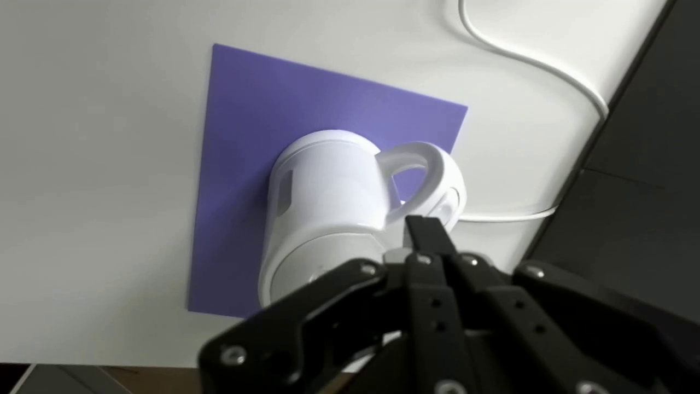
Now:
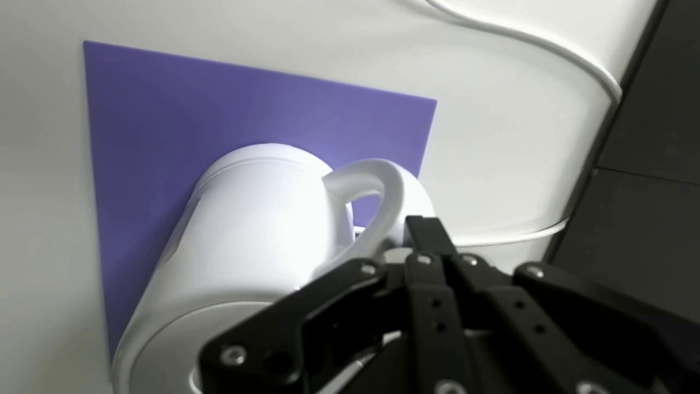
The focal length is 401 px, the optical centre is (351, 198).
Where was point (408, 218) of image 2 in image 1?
moved
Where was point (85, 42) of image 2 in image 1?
[215, 45]
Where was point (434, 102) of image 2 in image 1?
[466, 107]
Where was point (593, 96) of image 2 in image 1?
[586, 112]
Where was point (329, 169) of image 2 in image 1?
[378, 150]
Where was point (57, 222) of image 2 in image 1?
[169, 177]
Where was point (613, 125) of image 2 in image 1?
[599, 136]
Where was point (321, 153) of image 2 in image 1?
[373, 138]
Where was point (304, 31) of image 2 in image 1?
[375, 48]
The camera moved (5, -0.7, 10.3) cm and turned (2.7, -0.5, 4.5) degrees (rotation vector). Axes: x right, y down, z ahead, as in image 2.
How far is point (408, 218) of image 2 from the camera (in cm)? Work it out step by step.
Same point in image 1: it moved, so can't triangulate
Estimated depth ≈ 16.6 cm
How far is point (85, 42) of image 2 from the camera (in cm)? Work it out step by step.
Same point in image 1: (215, 45)
Lens distortion: small
Corrected for the turn = (215, 45) rotated by (-2.7, 0.5, -4.5) degrees = (210, 77)
Disparity in x = 210 − 85 = 125 px
Pixels from centre = 210 − 351 = -141 px
Depth = (focal length × move right − pixels from centre × move ahead) ÷ disparity = (401 × 5 − (-141) × 10.3) ÷ 125 = (2005 − (-1452.3)) ÷ 125 = 3457.3 ÷ 125 = 27.7 cm
